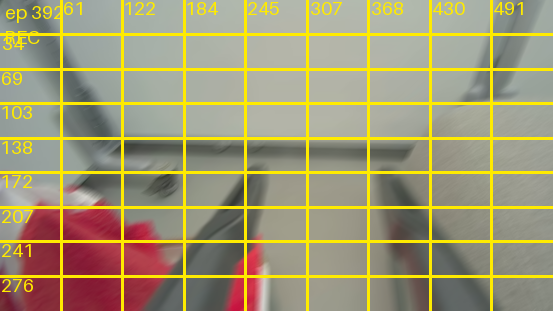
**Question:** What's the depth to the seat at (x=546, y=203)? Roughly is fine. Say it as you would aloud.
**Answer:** two hundred four millimetres

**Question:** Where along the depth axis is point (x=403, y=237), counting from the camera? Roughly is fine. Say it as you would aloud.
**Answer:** seventy-seven millimetres

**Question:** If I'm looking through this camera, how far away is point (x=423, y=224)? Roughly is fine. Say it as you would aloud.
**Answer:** seventy-five millimetres

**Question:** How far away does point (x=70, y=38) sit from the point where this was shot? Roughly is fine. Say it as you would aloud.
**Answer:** six hundred eighty-nine millimetres

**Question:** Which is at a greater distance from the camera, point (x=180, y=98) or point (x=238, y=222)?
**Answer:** point (x=180, y=98)

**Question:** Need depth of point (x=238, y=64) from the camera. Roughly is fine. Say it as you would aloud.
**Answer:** six hundred fifty-one millimetres

